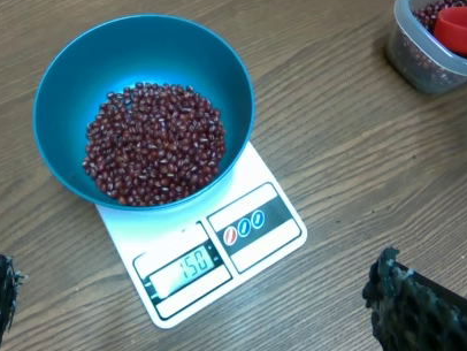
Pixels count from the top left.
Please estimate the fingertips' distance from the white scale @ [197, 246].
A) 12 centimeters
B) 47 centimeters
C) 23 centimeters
C
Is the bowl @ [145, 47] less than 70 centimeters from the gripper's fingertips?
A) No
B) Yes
B
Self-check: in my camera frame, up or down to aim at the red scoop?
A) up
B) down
A
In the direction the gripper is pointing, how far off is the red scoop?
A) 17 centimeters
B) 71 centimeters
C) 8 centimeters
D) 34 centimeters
D
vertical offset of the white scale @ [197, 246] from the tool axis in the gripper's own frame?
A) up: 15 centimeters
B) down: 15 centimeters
B
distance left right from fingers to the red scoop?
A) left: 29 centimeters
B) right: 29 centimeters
B
